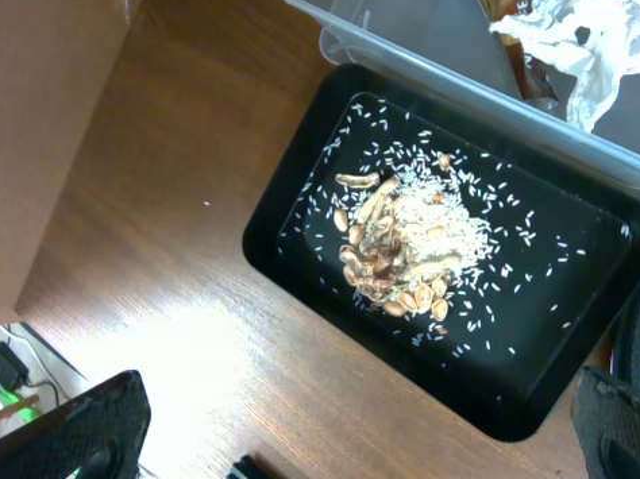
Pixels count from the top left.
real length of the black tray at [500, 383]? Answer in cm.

~28.1 cm

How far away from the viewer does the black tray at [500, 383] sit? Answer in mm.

~340 mm

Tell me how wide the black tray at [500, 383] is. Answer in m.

~0.200 m

